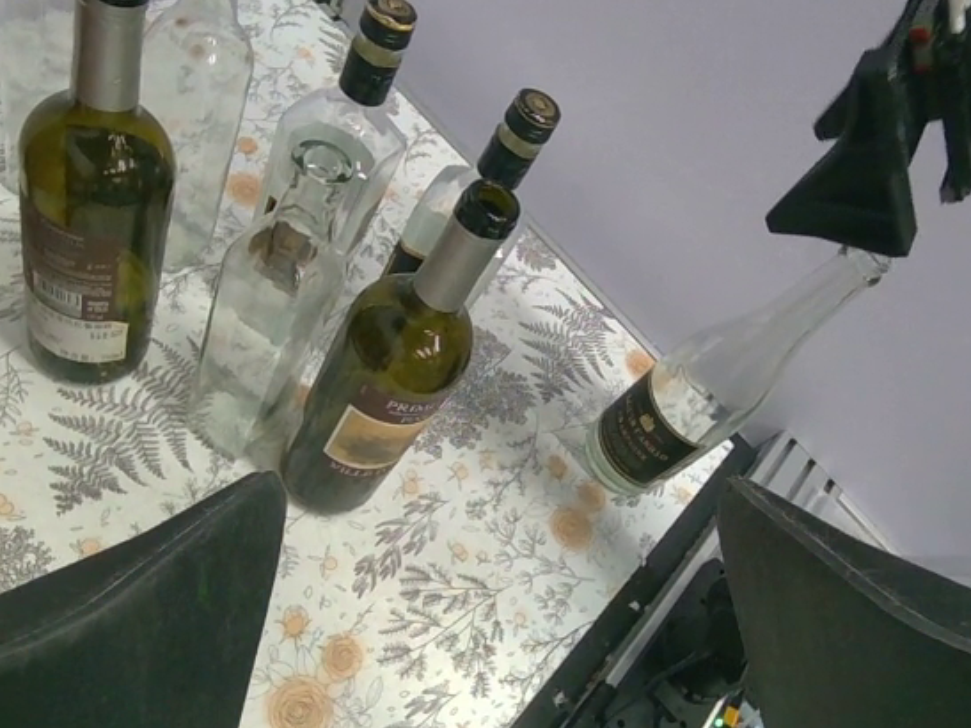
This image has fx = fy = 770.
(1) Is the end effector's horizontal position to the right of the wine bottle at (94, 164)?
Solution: Yes
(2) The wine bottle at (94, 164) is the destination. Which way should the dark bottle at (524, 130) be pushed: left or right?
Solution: Left
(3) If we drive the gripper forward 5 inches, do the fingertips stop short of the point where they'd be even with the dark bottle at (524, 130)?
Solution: Yes
